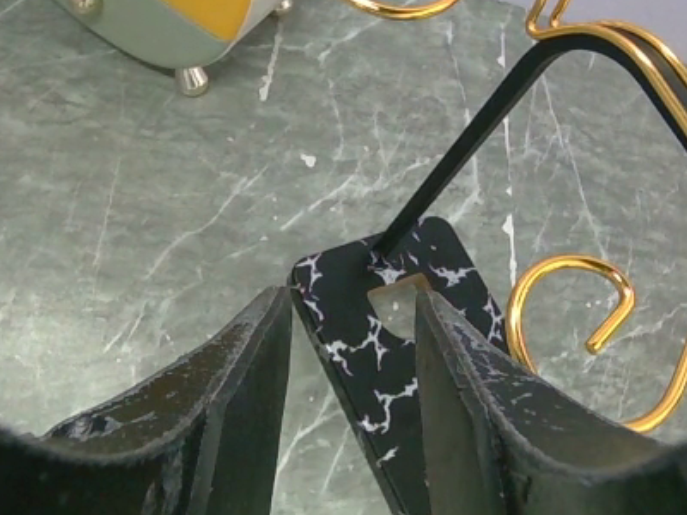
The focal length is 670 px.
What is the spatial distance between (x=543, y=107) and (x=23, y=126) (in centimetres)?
45.9

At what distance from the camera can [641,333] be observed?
1.826 feet

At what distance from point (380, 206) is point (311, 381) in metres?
0.155

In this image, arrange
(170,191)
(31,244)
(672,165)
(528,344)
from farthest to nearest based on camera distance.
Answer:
1. (672,165)
2. (528,344)
3. (170,191)
4. (31,244)

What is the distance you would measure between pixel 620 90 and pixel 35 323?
0.598 metres

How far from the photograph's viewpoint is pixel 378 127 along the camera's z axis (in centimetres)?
57.0

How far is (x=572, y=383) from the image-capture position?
0.515 m

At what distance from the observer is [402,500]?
419mm

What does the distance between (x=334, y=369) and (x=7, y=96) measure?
303 millimetres

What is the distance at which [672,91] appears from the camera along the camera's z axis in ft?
0.820

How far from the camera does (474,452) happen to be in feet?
0.289

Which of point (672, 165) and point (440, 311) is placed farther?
point (672, 165)

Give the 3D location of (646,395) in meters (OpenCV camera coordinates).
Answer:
(0.241, 0.110, 0.531)

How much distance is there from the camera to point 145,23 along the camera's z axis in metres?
0.465

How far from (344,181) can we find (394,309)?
0.117 metres

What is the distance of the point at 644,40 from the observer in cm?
26.4

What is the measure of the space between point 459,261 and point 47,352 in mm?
290

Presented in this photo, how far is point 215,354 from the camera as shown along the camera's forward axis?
10.9 centimetres

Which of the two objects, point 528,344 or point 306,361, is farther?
point 528,344

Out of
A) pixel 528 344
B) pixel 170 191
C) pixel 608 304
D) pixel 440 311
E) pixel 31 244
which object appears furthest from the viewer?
pixel 608 304

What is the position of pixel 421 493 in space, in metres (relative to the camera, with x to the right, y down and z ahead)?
(0.049, 0.146, 0.423)

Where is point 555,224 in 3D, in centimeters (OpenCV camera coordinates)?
(18.6, -2.9, 58.2)

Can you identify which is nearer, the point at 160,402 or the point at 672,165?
the point at 160,402
